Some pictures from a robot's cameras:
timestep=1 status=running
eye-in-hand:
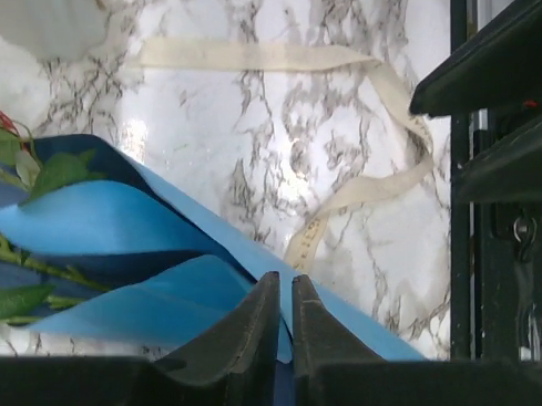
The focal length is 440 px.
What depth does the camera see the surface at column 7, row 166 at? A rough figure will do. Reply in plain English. Roughly 0.30 m.
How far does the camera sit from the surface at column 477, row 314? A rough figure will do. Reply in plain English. That's 0.41 m.
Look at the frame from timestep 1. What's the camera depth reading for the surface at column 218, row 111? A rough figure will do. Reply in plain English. Roughly 0.37 m.
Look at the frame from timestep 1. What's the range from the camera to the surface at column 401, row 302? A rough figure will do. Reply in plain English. Roughly 0.38 m.
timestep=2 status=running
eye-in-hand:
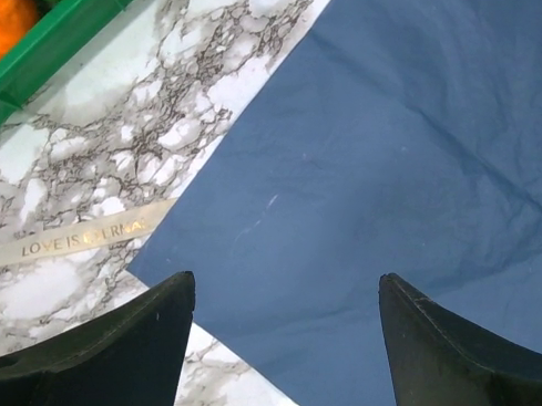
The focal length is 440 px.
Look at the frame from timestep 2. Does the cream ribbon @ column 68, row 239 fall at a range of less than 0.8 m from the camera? Yes
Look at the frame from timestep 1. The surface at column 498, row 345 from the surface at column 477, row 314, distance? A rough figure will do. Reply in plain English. Straight line: 0.04 m.
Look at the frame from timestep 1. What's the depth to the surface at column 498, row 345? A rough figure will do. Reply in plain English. Close to 0.40 m.
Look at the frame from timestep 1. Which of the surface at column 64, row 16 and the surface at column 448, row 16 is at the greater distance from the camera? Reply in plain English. The surface at column 448, row 16.
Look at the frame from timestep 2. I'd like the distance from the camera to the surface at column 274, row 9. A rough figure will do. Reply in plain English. That's 0.39 m.
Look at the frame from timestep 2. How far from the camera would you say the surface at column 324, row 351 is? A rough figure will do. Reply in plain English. Roughly 0.37 m.
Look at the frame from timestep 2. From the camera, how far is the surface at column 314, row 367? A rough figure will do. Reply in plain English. Roughly 0.37 m from the viewpoint.
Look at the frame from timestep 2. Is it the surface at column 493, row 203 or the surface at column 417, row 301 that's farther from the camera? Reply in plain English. Probably the surface at column 493, row 203.
